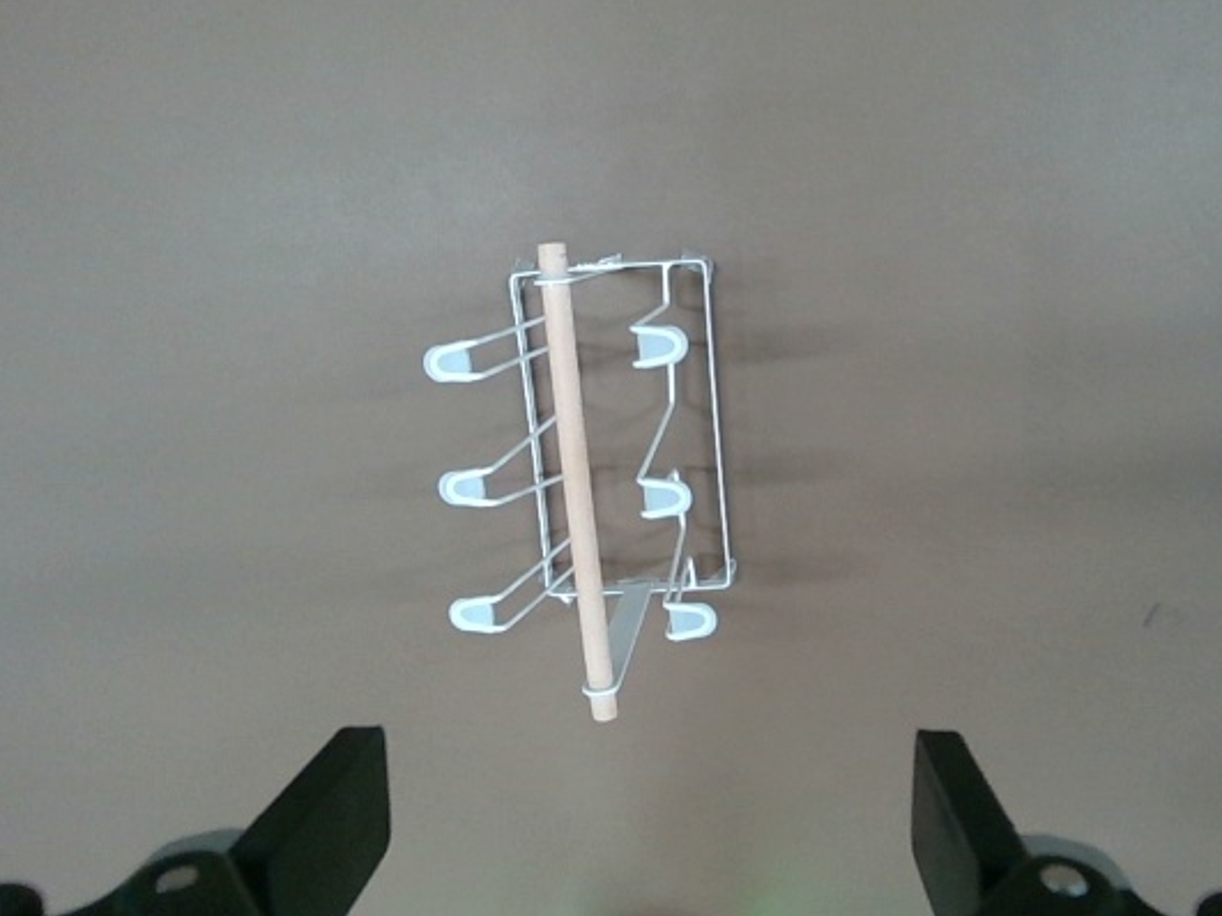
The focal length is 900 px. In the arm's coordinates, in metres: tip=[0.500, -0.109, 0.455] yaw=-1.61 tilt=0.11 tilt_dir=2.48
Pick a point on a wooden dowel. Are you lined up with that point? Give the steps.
Wooden dowel: at (553, 288)
Where the gripper would land: (733, 421)
Gap right in the picture ≈ -0.079 m
Gap up in the picture ≈ 0.091 m
Picture right, in the arm's axes = (cos(yaw), sin(yaw)) = (cos(-1.61), sin(-1.61)) = (-0.039, -0.999)
Picture up, in the arm's axes = (-sin(yaw), cos(yaw)) = (0.999, -0.039)
Move = gap right × picture right + gap up × picture up = -0.079 × (-0.039, -0.999) + 0.091 × (0.999, -0.039) = (0.094, 0.075) m
Goal = tip + move = (0.500, -0.109) + (0.094, 0.075) = (0.594, -0.034) m
Distance to move = √(0.094² + 0.075²) = 0.120 m
Lined up (within 0.02 m)? 0.120 ≥ 0.02, so no
